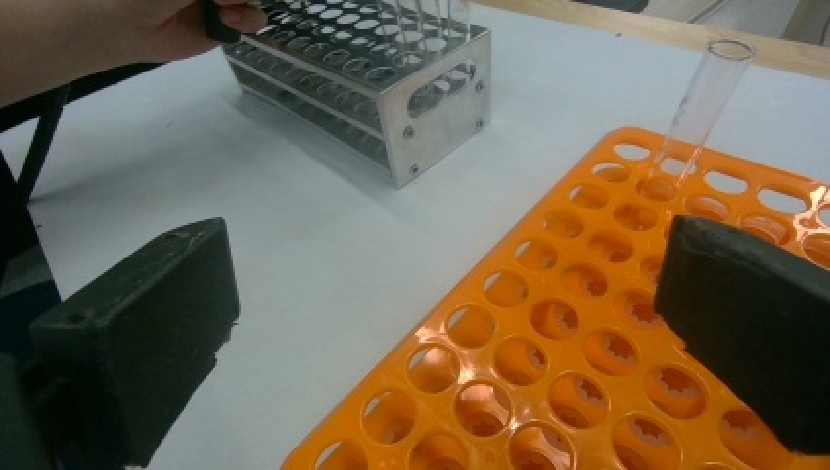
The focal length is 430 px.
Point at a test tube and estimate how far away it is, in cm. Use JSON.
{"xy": [727, 55], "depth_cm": 14.9}
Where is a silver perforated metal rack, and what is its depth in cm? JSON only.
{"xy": [376, 67], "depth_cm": 26.7}
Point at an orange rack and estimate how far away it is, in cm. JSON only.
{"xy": [543, 376], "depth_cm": 14.7}
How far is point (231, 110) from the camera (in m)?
0.41
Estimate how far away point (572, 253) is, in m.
0.18
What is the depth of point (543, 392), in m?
0.14
